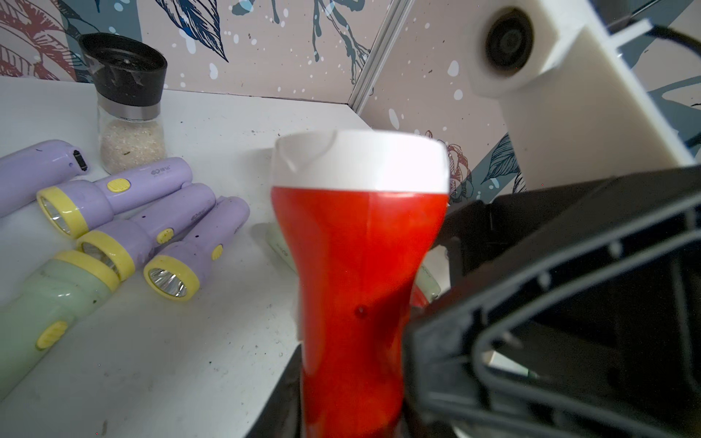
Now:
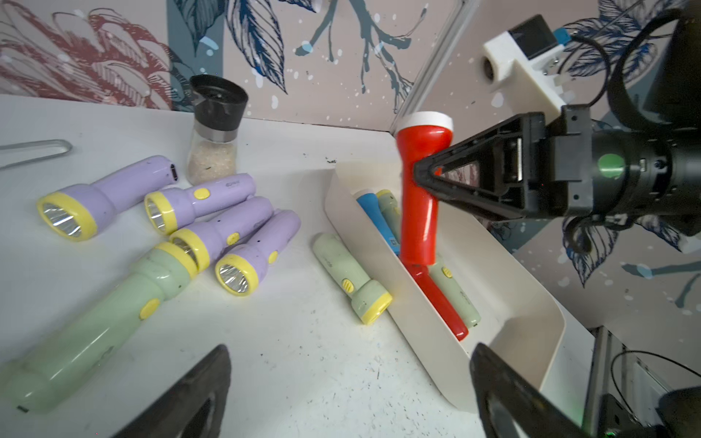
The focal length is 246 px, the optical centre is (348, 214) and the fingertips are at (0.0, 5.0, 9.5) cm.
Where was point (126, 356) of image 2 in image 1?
[27, 395]
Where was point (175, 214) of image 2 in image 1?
[81, 213]
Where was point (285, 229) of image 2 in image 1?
[231, 219]
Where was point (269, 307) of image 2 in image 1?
[217, 307]
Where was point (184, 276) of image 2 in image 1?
[99, 289]
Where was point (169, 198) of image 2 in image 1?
[70, 195]
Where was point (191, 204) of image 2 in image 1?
[106, 199]
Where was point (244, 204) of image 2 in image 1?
[178, 194]
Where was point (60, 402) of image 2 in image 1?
out of view
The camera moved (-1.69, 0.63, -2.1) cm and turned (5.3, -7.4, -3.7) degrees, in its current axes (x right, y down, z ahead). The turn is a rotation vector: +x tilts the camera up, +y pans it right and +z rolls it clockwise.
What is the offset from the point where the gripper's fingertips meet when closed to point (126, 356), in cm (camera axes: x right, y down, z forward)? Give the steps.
In image 1: (27, 395)
Lens distortion: small
With the camera's turn undone = (27, 395) rotated by (-5.3, 7.4, 3.7) degrees = (74, 383)
Parallax in x = 74 - 126 = -52 px
Pixels from centre = 74 - 348 = -274 px
Depth = (focal length * move right - pixels from centre * move ahead) / parallax = (246 * (-1.69) - (-274) * (-2.1)) / (-52) = (-415.74 - 575.4) / (-52) = -991.14 / (-52) = 19.1 cm
Right of the camera: about -17.3 cm
Down from the camera: about 10.4 cm
Offset = (right, down, depth) - fingertips = (-17.3, 10.4, 19.1) - (0.0, 5.0, 9.5) = (-17.3, 5.4, 9.6) cm
Between the fingers? no
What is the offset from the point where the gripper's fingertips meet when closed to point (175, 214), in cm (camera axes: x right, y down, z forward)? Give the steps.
In image 1: (81, 213)
Lens distortion: small
With the camera's turn undone = (81, 213) rotated by (-5.3, 7.4, 3.7) degrees = (142, 220)
Parallax in x = 142 - 175 = -33 px
Pixels from centre = 142 - 348 = -206 px
Depth = (focal length * move right - pixels from centre * move ahead) / parallax = (246 * (-1.69) - (-206) * (-2.1)) / (-33) = (-415.74 - 432.6) / (-33) = -848.34 / (-33) = 25.7 cm
Right of the camera = (x - centre x) * depth / focal length = (175 - 348) * 25.7 / 246 = -18.1 cm
Down from the camera = (y - centre y) * depth / focal length = (214 - 214) * 25.7 / 246 = 0.0 cm
Offset = (right, down, depth) - fingertips = (-18.1, 0.0, 25.7) - (0.0, 5.0, 9.5) = (-18.1, -5.0, 16.2) cm
Between the fingers? no
